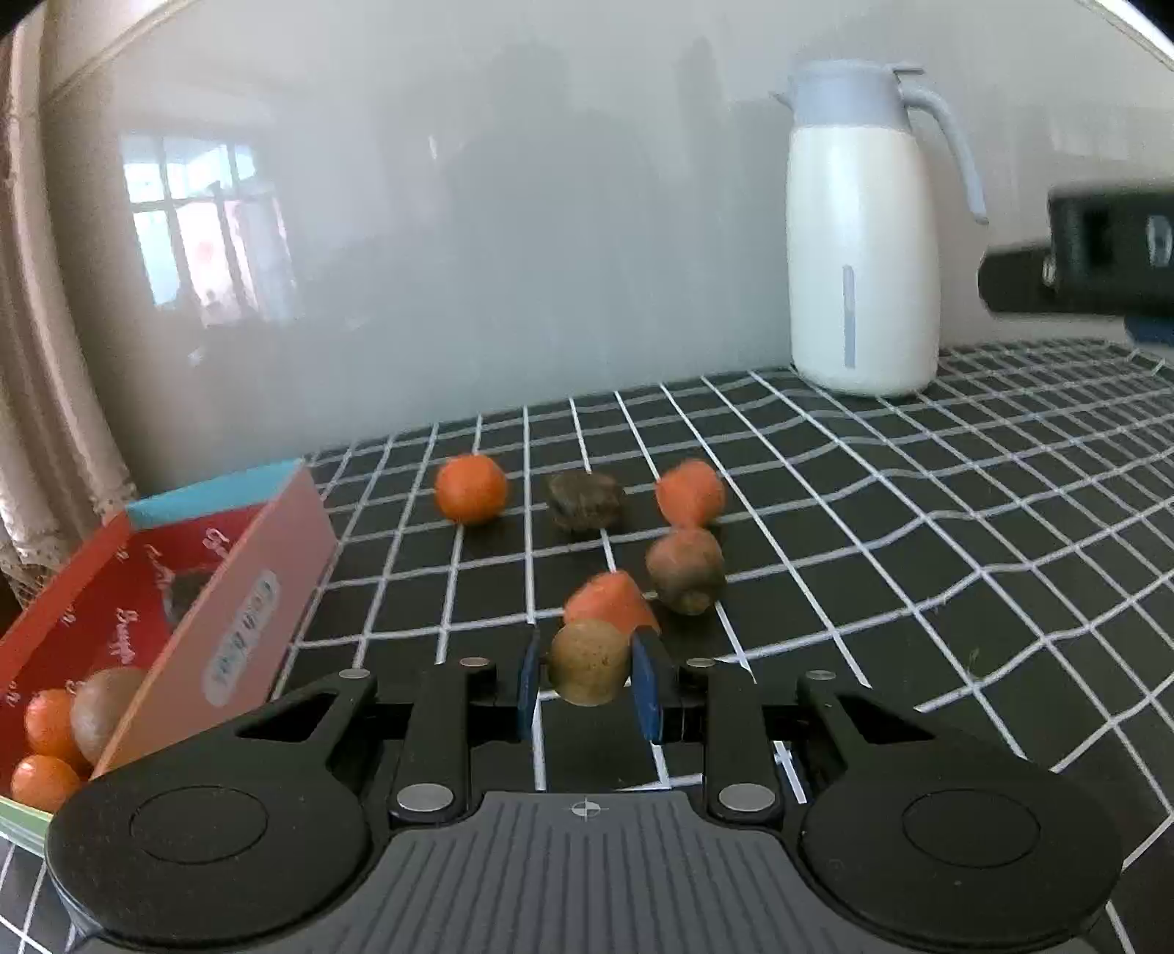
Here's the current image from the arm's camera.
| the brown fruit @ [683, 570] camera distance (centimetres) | 20.5 |
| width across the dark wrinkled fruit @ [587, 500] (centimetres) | 3.9 |
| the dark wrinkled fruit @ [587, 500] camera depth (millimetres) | 266 |
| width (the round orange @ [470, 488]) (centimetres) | 4.1 |
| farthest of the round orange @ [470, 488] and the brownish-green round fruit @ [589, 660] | round orange |
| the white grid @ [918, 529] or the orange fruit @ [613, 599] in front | orange fruit |
